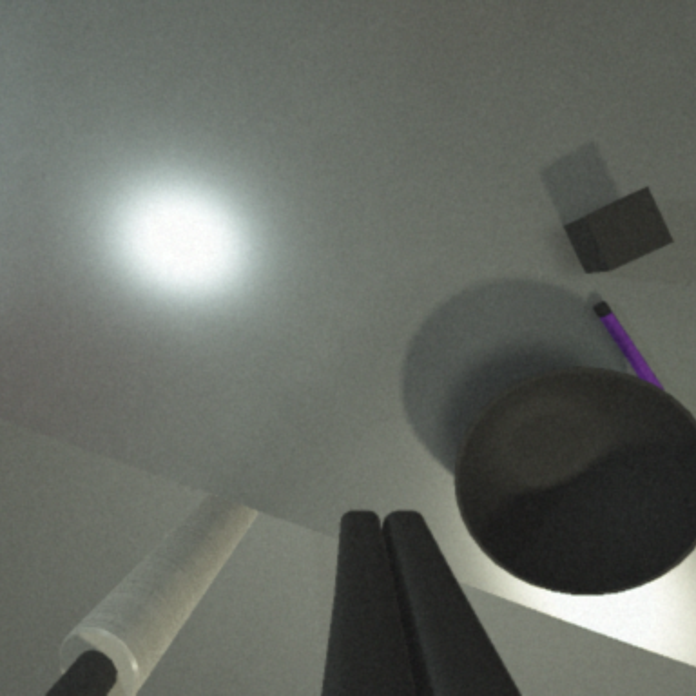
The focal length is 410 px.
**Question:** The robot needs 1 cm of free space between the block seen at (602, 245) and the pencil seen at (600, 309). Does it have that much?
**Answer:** yes

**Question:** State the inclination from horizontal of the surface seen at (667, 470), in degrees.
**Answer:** 60 deg

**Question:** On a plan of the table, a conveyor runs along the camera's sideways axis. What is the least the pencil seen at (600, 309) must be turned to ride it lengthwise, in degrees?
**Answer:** 56 deg

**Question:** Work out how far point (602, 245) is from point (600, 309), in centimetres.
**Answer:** 5 cm

